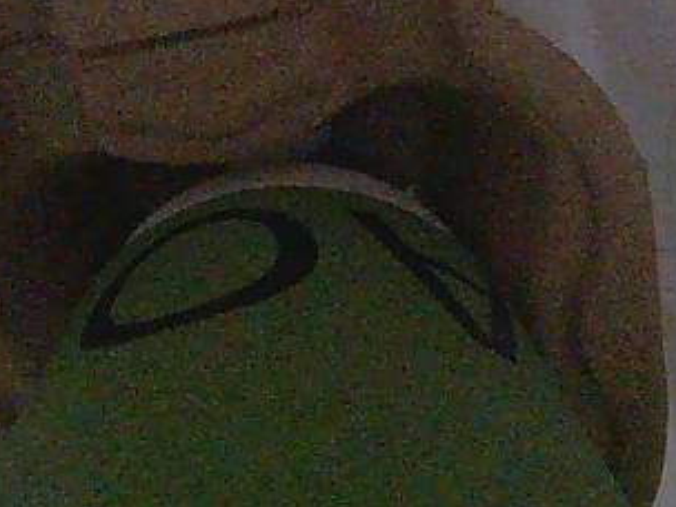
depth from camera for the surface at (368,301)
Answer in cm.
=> Roughly 9.1 centimetres.
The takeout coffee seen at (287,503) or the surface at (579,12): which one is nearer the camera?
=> The takeout coffee seen at (287,503).
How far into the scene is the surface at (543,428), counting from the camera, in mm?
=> Roughly 83 millimetres.
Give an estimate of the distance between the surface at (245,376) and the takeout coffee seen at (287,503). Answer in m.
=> Roughly 0.015 metres.
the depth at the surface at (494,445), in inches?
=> Roughly 3.0 inches.
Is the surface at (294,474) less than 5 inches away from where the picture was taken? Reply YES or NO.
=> YES.
